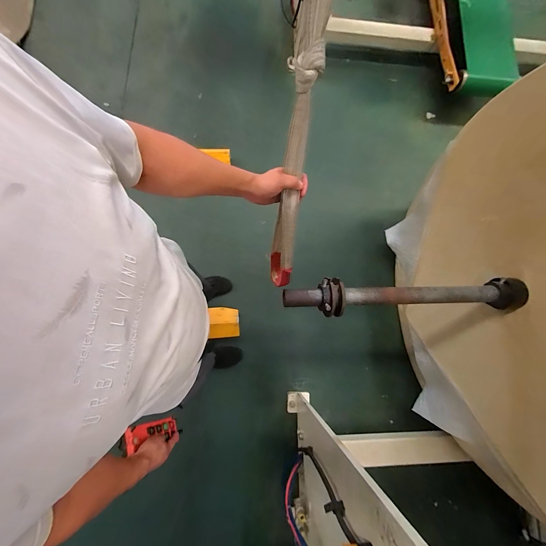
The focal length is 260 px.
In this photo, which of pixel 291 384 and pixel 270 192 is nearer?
pixel 270 192

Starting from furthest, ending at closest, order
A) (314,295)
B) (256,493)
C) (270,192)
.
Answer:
(256,493) → (314,295) → (270,192)

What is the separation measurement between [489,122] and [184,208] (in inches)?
60.97

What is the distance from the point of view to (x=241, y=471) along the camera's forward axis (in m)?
1.47

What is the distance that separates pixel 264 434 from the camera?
1.48m

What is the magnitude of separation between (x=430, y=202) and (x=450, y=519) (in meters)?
1.85

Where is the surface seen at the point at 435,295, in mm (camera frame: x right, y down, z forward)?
(529, 73, 841)

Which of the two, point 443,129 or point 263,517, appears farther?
point 443,129

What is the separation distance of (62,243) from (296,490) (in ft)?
5.01

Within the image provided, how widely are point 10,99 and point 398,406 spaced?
1.79 m

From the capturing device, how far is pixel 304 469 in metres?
1.26

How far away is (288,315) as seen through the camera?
1558 millimetres

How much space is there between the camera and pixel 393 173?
175.0 cm

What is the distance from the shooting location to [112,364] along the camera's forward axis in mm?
244

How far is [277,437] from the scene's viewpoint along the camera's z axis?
1421 millimetres

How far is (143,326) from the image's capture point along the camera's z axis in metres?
0.29

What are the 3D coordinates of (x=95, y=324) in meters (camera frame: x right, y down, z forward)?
(-0.155, 0.045, 0.226)

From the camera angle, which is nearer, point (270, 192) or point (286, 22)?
point (270, 192)

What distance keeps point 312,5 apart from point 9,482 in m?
0.62

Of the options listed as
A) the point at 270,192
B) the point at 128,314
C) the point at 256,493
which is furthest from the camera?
the point at 256,493

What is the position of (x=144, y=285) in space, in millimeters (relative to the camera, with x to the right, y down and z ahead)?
(-144, 14, 289)

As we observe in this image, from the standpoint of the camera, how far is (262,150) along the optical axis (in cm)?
206.6

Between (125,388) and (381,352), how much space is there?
5.109 ft
